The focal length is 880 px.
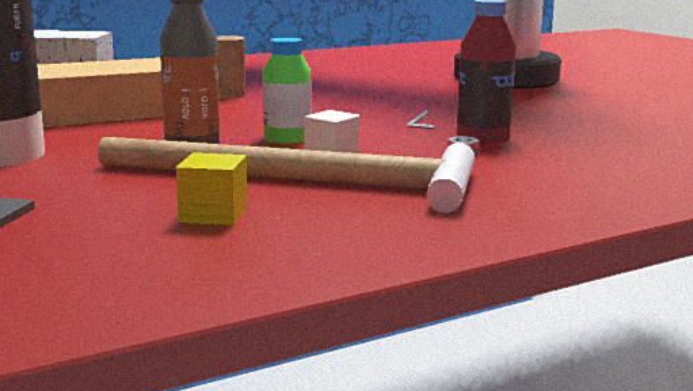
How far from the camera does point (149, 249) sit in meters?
0.57

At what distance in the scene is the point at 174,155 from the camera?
736 millimetres

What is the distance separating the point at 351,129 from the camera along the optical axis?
80.0 cm

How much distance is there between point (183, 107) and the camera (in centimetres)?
80.1

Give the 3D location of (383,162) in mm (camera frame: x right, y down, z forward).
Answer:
(29, -27, 701)

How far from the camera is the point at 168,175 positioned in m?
0.74

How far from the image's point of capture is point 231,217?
0.62 m

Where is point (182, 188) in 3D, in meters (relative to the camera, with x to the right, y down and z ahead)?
(-0.116, -0.005, 0.617)

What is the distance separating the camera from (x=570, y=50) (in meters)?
1.48

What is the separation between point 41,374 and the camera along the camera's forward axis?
1.389 feet
